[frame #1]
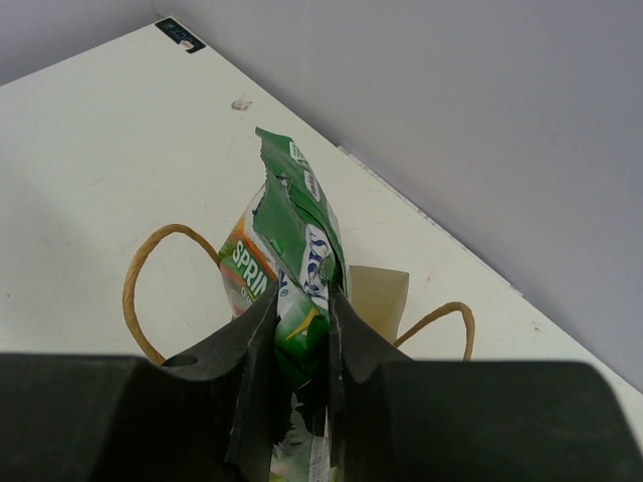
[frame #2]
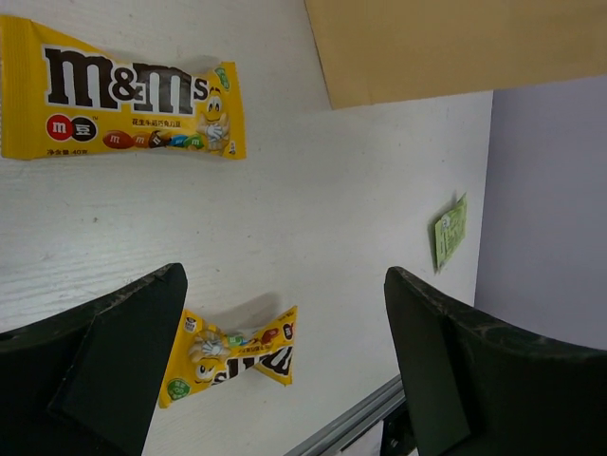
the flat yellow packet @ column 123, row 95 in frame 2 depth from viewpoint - 7.5 inches
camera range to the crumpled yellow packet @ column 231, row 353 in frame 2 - 10.0 inches
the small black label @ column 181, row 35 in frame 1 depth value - 26.6 inches
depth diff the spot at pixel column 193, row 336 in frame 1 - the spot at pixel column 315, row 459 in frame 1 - 11.9 inches
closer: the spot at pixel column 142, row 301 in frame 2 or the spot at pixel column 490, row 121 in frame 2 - The spot at pixel column 142, row 301 in frame 2
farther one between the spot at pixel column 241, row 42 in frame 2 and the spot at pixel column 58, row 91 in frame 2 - The spot at pixel column 241, row 42 in frame 2
